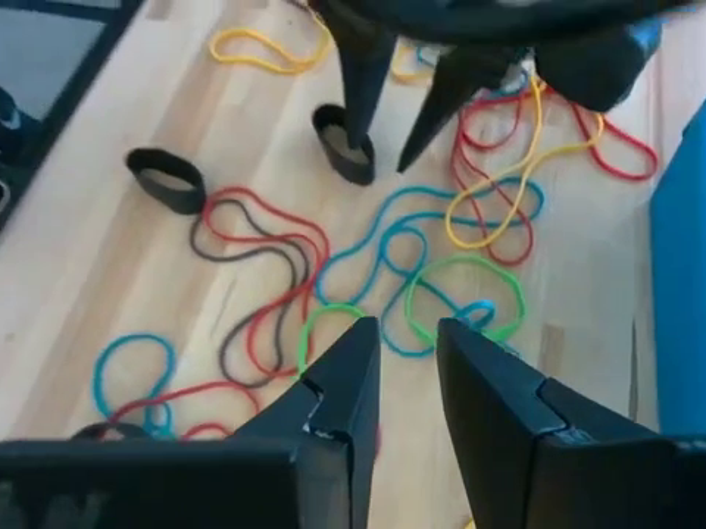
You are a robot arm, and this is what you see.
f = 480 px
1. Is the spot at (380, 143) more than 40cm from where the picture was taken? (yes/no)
no
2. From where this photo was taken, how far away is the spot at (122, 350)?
25.5cm
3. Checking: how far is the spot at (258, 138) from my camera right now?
30.4cm
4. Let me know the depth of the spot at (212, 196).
28.7cm
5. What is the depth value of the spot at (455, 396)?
9.1cm
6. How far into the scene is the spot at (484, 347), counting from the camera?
8.8cm
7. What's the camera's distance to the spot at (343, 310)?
25.2cm
